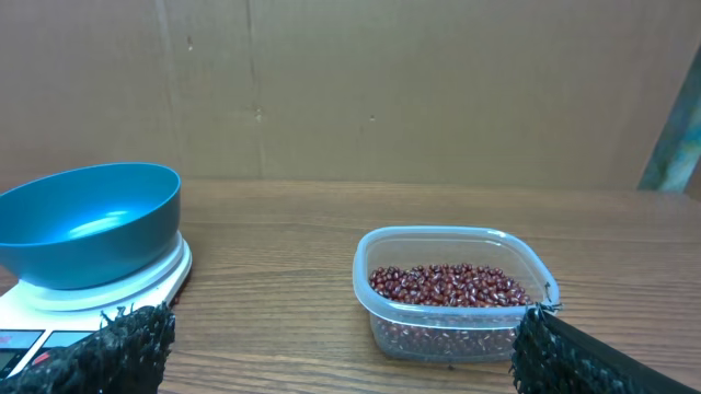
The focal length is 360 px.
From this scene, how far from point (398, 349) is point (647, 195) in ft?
1.861

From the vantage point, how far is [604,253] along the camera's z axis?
1.442ft

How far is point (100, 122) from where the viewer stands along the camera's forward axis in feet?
2.006

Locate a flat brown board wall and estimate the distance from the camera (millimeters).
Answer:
(439,89), 559 millimeters

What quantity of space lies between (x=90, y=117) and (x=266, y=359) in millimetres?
559

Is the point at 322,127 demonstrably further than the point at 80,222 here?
Yes

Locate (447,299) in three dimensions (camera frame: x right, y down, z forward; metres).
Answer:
(0.084, 0.088, 0.299)

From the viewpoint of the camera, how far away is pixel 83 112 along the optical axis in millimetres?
605

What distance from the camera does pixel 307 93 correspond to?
573mm

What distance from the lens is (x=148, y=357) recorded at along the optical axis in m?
0.083

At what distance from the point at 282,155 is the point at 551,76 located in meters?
0.449

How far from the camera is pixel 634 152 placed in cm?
58.7

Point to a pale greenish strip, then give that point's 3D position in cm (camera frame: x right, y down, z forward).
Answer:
[673,122], at (51.8, -11.7, 56.1)

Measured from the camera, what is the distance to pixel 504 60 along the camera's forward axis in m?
0.535

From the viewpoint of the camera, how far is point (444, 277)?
32.9 centimetres

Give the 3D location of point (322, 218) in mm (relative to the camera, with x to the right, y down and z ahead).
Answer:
(-36, 33, 513)

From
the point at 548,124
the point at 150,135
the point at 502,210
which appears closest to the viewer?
the point at 502,210

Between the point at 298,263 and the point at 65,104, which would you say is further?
the point at 65,104

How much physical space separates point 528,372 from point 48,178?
468 mm
